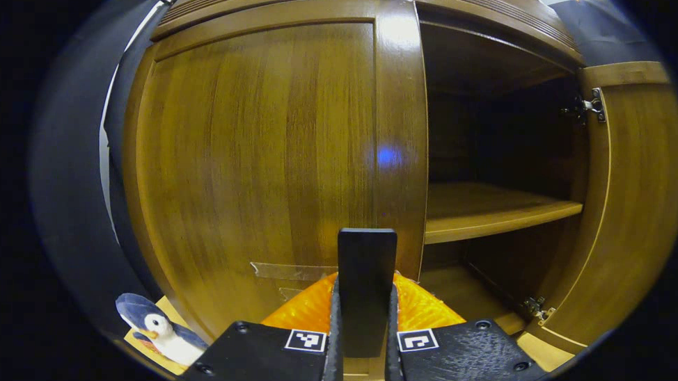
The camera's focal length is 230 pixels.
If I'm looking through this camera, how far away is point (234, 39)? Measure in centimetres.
12.6 centimetres
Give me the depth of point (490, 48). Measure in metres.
0.156 metres
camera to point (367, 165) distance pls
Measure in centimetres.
14.3 centimetres
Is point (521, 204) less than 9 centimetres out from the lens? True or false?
false
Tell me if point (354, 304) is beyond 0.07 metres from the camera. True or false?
true
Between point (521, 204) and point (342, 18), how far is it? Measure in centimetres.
29.6 centimetres
